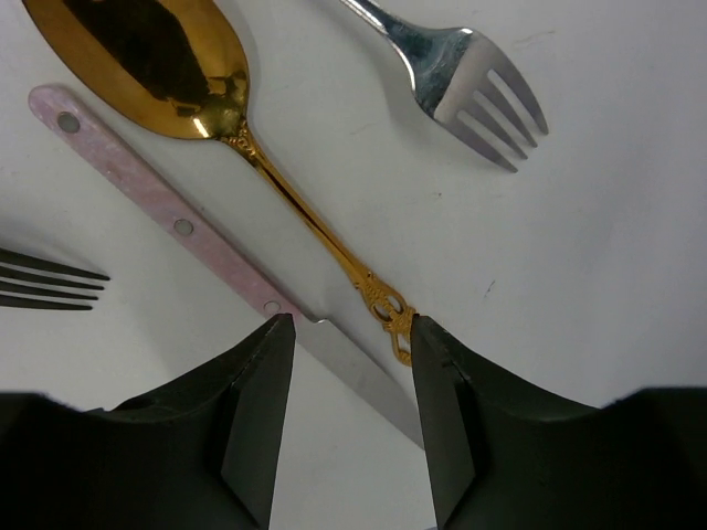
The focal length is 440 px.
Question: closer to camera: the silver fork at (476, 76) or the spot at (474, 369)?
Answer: the spot at (474, 369)

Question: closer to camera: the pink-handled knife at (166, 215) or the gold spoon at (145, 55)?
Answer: the gold spoon

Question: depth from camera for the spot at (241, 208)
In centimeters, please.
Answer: 15.9 cm

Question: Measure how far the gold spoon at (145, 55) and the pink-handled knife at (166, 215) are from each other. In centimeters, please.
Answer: 5.4 cm

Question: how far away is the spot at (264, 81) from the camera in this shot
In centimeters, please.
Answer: 14.0 cm

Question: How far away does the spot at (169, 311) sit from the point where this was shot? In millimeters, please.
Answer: 175 mm

